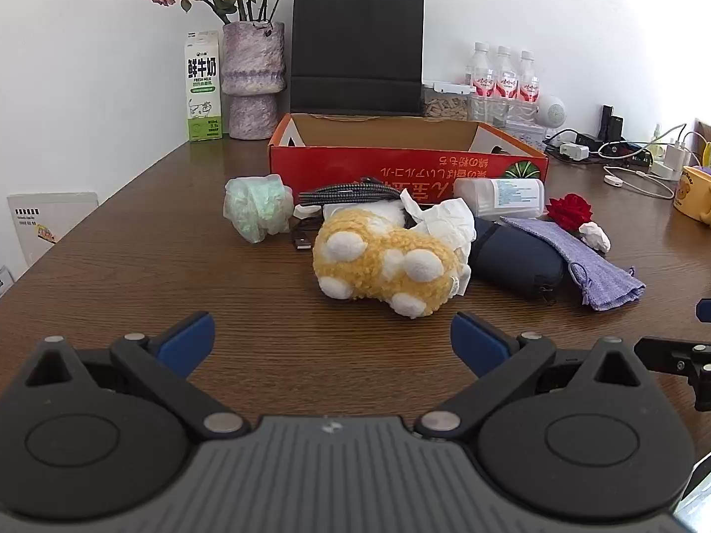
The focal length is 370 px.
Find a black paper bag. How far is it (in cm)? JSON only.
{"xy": [356, 49], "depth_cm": 66.1}
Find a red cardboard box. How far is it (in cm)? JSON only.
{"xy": [406, 168], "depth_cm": 39.2}
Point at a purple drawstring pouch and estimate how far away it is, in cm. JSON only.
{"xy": [585, 263], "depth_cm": 26.1}
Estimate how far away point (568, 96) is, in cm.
78.5
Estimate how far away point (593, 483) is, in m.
0.04
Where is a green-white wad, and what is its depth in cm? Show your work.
Location: (257, 208)
Opposite edges: (223, 212), (293, 205)
Size in pixels = √((293 − 223)² + (212 − 205)²) = 70 px
True size ≈ 6.4 cm
Depth = focal length × true size ÷ size in pixels = 370 × 6.4 ÷ 70 = 33.8 cm
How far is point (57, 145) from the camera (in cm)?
83.1
